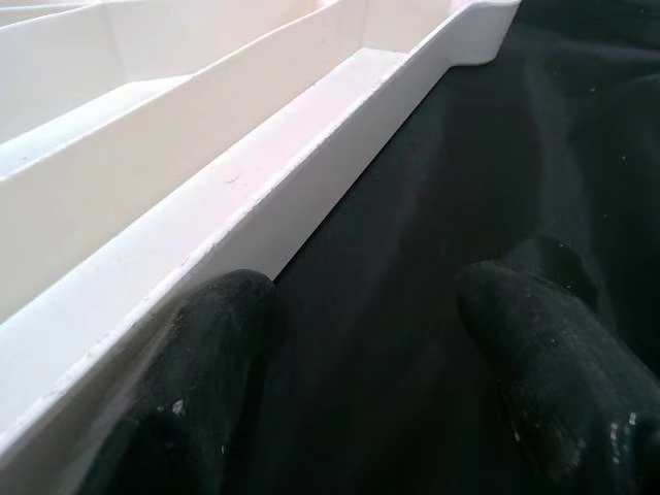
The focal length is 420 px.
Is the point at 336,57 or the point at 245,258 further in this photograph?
the point at 336,57

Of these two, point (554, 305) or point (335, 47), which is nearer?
point (554, 305)

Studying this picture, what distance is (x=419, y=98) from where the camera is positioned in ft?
0.632

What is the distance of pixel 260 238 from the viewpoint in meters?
0.099

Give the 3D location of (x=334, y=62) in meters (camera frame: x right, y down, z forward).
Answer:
(0.003, -0.106, 0.244)

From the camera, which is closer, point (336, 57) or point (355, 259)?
point (355, 259)

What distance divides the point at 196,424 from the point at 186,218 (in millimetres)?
98

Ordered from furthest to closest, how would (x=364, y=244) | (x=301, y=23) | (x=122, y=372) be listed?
(x=301, y=23), (x=364, y=244), (x=122, y=372)

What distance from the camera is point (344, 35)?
0.244 m

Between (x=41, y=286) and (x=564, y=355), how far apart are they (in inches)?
5.06

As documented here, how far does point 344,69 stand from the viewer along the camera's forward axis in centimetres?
24.5

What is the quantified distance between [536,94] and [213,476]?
0.792ft

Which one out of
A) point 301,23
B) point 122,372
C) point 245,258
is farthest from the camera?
point 301,23

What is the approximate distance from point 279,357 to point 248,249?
30 mm

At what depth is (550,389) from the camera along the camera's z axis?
63 mm

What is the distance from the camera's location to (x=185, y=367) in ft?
0.205

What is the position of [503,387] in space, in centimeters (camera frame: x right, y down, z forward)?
(3.2, 2.6, 7.6)

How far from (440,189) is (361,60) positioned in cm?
13.0

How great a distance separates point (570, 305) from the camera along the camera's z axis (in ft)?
0.229

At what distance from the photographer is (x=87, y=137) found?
116mm

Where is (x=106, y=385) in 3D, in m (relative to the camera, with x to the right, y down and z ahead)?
(-0.036, 0.023, 0.066)

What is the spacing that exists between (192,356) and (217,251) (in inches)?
1.05

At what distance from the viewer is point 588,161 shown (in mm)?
178
